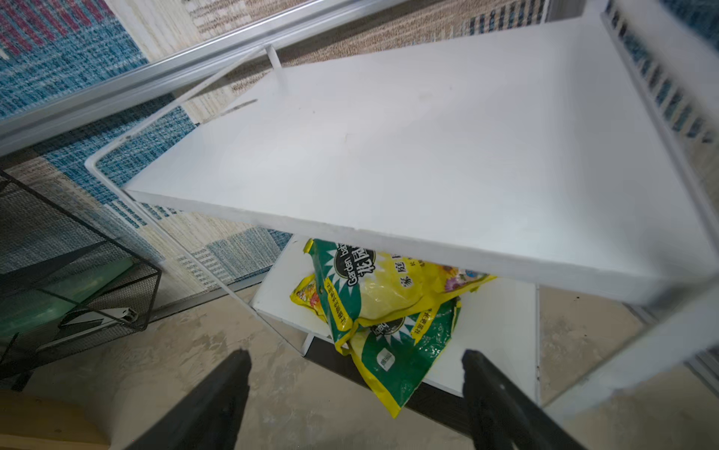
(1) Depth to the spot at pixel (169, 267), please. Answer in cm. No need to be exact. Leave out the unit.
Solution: 54
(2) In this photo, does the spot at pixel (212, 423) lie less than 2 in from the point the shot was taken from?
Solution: No.
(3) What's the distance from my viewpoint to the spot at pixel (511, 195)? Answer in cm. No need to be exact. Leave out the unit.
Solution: 9
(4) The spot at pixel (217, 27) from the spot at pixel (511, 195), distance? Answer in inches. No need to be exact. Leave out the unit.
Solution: 16
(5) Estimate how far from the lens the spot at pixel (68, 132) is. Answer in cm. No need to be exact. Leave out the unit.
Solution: 36
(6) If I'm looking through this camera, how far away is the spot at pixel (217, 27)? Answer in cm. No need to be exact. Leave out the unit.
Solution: 32
